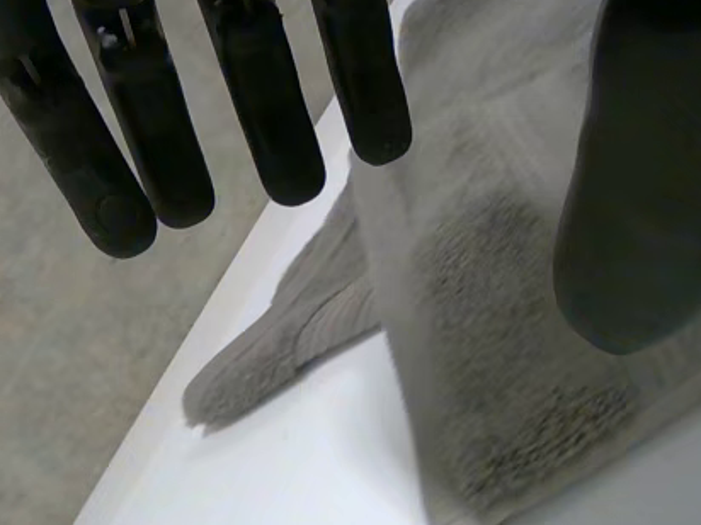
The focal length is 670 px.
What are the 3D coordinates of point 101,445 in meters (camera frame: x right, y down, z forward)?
(-0.245, 0.181, 0.640)

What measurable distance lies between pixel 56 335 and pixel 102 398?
7.6 centimetres

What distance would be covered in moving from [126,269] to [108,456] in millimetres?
185

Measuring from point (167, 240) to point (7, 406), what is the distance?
21.6 centimetres

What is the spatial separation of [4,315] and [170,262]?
0.160 metres

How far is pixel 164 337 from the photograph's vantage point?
0.660 meters

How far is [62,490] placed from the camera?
2.061ft

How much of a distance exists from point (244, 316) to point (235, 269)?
8.8 cm

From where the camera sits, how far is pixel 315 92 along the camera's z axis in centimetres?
71.3

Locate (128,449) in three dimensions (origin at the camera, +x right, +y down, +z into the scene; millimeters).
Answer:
(-206, 174, 608)

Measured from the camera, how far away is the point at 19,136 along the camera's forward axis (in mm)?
605

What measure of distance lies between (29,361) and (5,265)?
3.62 inches

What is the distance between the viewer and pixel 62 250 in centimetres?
62.2

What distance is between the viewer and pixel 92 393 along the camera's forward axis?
636 mm

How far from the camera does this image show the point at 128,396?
0.649m

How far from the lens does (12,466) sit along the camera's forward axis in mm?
612

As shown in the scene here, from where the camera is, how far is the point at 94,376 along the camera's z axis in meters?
0.636

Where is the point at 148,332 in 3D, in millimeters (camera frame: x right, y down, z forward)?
(-200, 70, 654)
